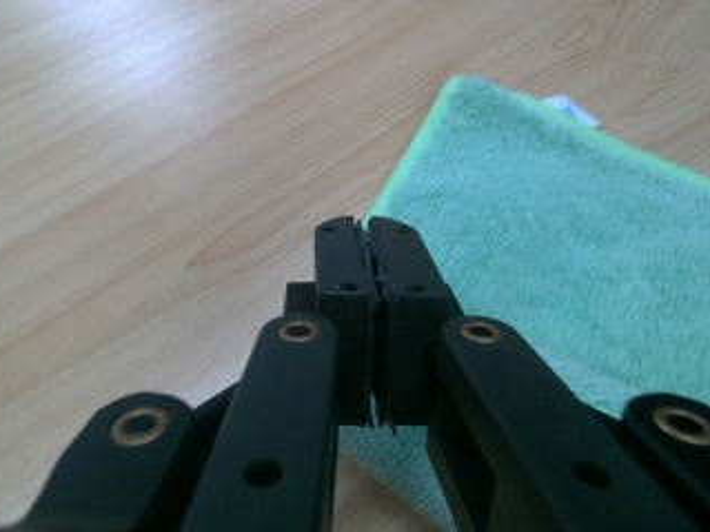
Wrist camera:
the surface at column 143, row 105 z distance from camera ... 19.6 centimetres.
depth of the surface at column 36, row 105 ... 19.1 centimetres.
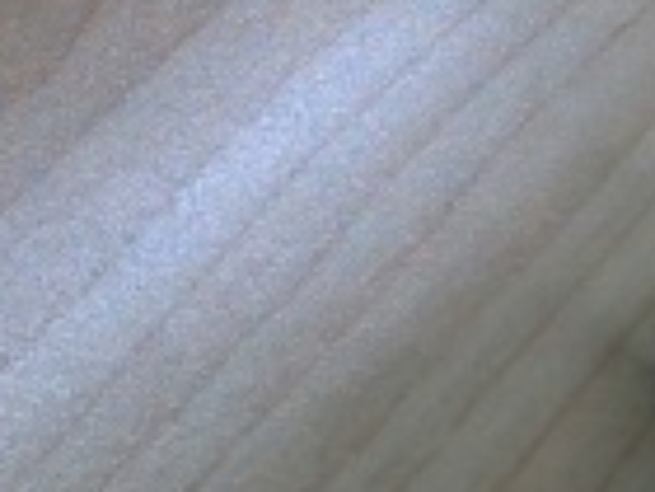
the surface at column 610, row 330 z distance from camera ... 10.9 centimetres.
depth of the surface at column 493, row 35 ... 11.9 centimetres.
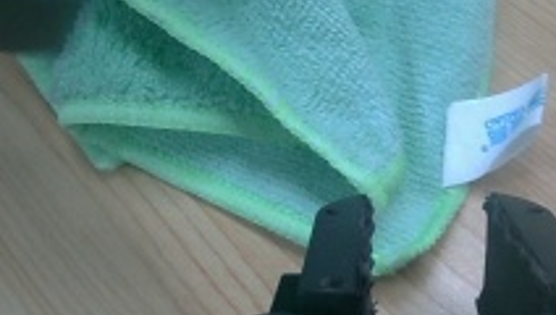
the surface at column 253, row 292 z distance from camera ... 14.6 centimetres.
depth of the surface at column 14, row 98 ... 21.3 centimetres.
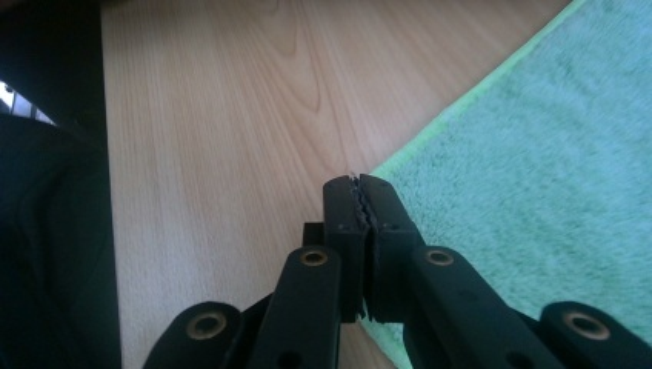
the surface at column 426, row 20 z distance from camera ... 18.6 centimetres.
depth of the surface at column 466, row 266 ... 6.8 centimetres.
